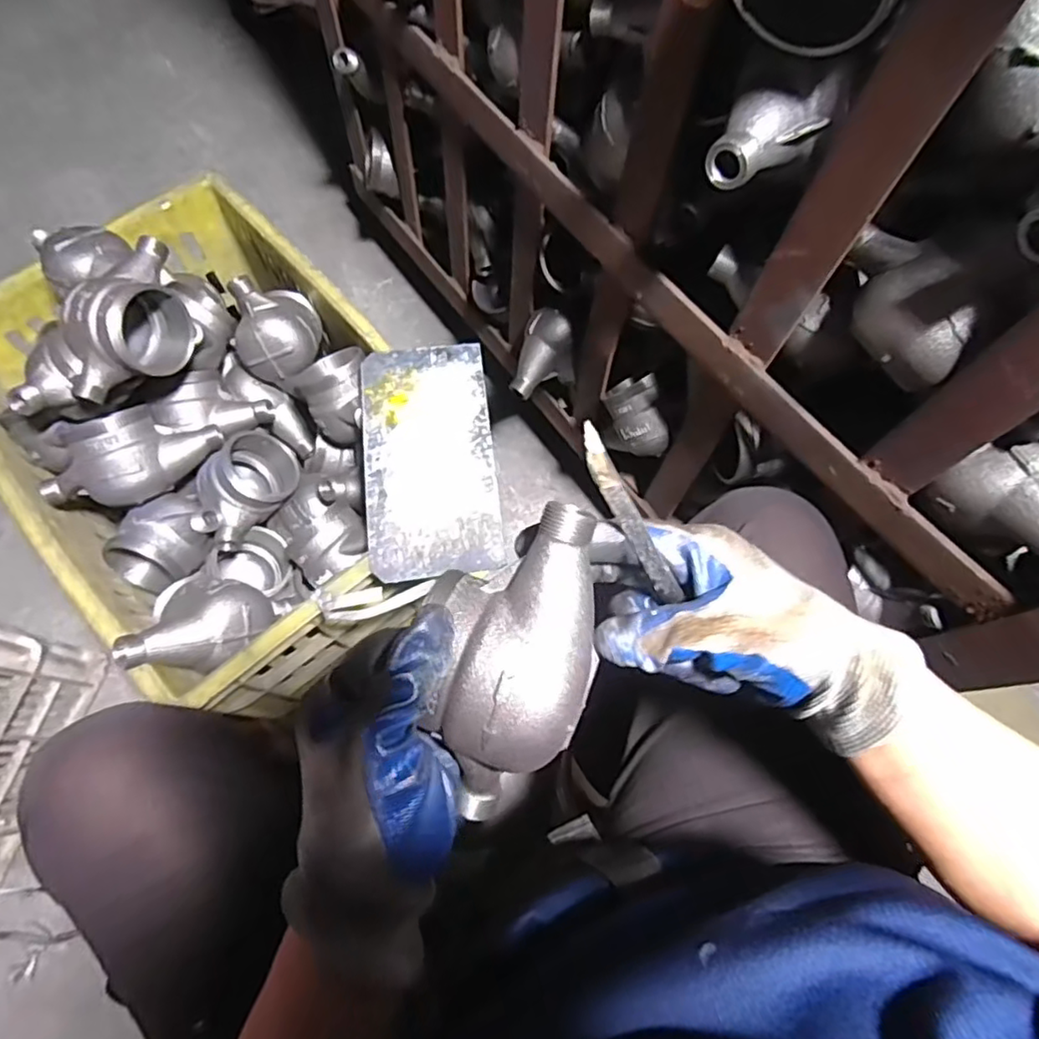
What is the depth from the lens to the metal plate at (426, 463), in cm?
58.9
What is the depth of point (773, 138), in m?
0.317
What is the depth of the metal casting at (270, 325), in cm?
69.7
